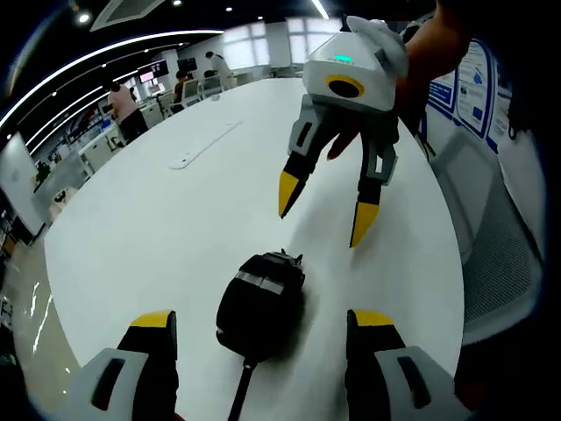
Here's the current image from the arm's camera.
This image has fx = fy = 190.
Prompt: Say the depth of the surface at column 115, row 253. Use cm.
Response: 24.3 cm

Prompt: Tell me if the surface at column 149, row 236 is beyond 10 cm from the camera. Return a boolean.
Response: true

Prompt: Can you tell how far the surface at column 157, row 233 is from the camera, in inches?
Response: 10.3 in

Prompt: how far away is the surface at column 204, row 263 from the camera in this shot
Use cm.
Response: 22.2 cm

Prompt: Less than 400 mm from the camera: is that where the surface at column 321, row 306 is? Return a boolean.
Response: true

